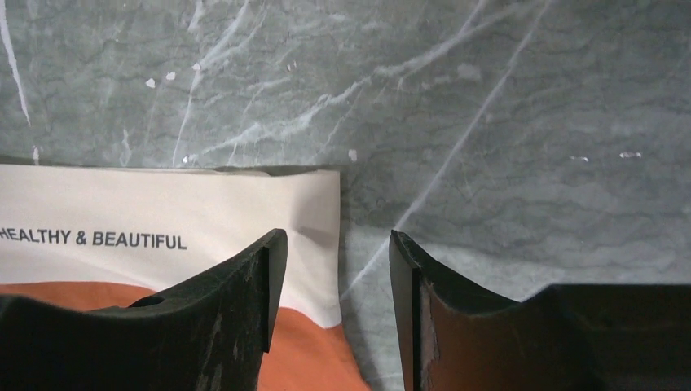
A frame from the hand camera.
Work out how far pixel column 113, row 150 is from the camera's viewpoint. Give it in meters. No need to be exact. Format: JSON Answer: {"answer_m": 0.17}
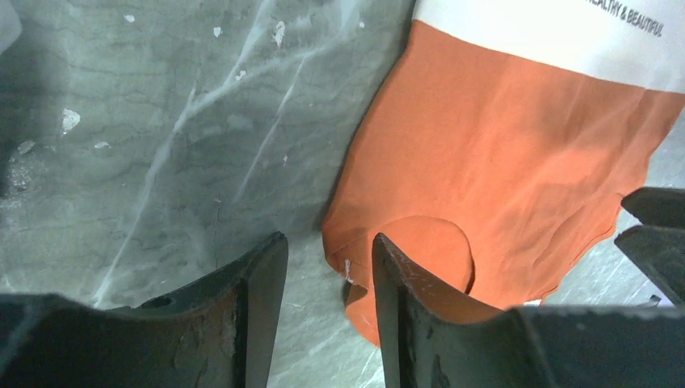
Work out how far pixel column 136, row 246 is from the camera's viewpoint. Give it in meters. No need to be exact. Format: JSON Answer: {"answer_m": 0.12}
